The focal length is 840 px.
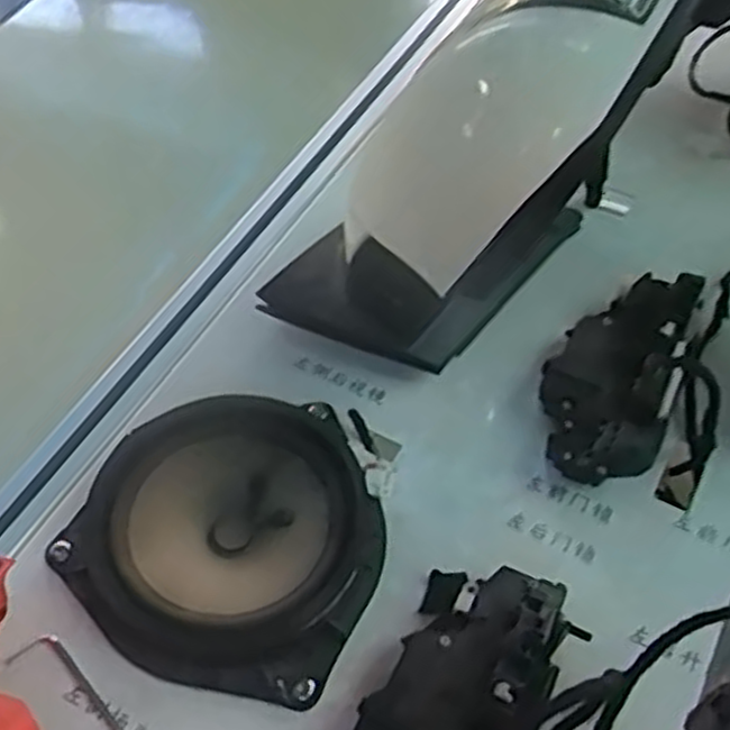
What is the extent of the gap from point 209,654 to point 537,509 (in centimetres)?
21.2

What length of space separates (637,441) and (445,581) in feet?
0.449

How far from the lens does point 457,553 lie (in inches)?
19.30

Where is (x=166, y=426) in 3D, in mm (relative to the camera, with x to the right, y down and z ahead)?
(-121, 38, 510)

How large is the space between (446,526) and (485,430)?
0.075 metres

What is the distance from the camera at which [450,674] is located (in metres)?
0.413

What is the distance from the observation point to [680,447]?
55.8 cm

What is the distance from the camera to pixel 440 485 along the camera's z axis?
1.714ft

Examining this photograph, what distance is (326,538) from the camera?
18.85 inches

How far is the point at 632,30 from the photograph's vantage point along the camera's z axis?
0.333 m

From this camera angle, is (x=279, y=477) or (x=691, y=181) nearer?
(x=279, y=477)

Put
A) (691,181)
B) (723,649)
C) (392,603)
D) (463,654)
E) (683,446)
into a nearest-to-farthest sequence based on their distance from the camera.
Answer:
(723,649), (463,654), (392,603), (683,446), (691,181)

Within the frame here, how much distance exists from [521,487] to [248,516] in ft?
0.555

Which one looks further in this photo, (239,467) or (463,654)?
(239,467)

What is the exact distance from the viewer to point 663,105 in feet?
2.354

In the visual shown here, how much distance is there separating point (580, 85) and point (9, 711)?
0.391 m

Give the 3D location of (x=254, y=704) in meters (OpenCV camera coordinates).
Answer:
(-0.059, 0.182, 0.434)

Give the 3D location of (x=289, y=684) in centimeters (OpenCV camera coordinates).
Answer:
(-4.1, 17.2, 43.8)

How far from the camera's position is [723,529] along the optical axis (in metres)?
0.497

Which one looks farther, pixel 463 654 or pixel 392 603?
pixel 392 603

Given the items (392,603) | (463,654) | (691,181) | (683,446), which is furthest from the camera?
(691,181)

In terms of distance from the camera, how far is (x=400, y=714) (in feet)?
1.325

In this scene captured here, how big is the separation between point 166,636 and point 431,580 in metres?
0.152
